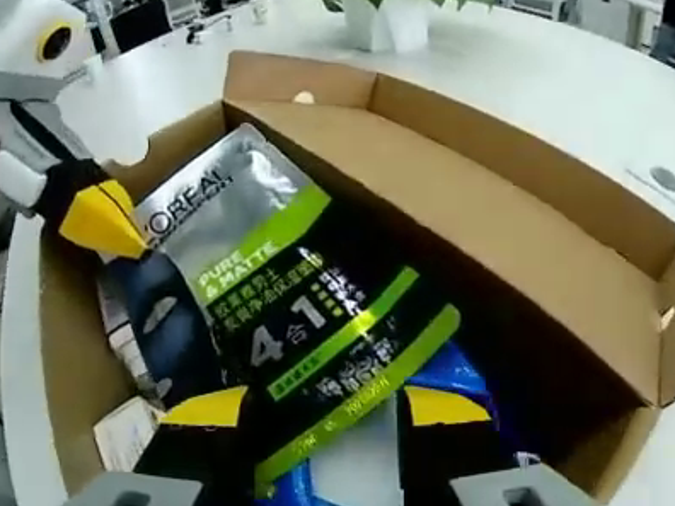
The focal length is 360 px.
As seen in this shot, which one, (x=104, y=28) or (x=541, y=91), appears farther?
(x=104, y=28)

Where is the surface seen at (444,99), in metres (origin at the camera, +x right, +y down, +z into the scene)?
(0.088, -0.123, 0.264)

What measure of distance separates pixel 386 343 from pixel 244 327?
0.057 m

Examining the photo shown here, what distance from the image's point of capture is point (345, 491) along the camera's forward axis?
0.458ft

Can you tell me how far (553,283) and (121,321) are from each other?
221 mm

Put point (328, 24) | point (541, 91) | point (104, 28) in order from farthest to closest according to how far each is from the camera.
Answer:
point (104, 28) > point (328, 24) > point (541, 91)

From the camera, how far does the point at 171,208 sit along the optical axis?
0.581 ft

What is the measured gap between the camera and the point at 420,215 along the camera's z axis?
0.129 meters

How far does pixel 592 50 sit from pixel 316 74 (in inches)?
24.82

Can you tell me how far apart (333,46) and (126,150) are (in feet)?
1.309

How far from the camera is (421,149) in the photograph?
24.6cm

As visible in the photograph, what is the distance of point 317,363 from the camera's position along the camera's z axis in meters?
0.128

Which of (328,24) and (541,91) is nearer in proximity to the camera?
(541,91)

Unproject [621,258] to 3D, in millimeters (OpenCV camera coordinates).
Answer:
(183, 6, 179)

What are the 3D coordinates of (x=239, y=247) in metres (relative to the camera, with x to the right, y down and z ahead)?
(-0.045, -0.002, 0.160)

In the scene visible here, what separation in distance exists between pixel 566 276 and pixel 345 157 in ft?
0.375

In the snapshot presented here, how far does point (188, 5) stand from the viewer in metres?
3.866

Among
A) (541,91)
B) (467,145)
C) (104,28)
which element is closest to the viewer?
(467,145)

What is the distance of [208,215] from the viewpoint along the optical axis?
6.83 inches

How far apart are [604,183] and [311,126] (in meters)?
0.195

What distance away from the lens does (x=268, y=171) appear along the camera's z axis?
0.576ft

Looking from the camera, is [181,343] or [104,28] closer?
[181,343]

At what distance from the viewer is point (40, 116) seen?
0.150m
